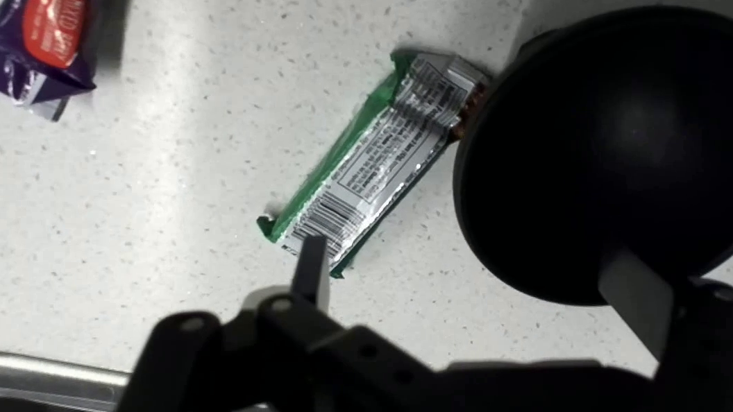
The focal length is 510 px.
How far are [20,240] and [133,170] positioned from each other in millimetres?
86

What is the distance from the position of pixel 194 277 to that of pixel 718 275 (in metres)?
0.30

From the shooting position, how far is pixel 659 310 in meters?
0.13

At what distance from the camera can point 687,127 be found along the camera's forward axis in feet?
0.67

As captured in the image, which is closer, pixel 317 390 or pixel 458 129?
pixel 317 390

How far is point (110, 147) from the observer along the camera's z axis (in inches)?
9.96

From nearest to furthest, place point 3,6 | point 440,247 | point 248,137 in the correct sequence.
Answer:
point 3,6 < point 248,137 < point 440,247

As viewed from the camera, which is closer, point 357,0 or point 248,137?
point 357,0

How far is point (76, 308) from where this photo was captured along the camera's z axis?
0.31 metres

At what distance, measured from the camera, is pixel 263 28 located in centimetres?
22.1

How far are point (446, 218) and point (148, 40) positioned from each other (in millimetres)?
168

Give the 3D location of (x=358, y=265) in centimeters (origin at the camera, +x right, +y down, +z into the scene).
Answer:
(-0.5, 3.3, 28.7)

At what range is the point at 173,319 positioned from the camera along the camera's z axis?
0.11 meters

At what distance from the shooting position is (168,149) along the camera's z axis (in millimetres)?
253

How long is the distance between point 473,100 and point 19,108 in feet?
0.70

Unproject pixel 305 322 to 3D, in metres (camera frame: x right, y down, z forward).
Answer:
(-0.013, 0.024, 0.106)

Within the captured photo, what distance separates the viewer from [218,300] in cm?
30.3

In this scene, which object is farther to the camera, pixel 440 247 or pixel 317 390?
pixel 440 247

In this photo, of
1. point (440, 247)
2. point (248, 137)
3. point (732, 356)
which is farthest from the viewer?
point (440, 247)

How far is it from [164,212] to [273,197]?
60mm

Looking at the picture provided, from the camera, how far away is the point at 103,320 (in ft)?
1.03

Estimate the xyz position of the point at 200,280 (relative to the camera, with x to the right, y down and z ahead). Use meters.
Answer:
(-0.096, 0.043, 0.296)

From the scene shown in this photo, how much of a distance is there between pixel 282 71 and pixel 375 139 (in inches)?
2.11
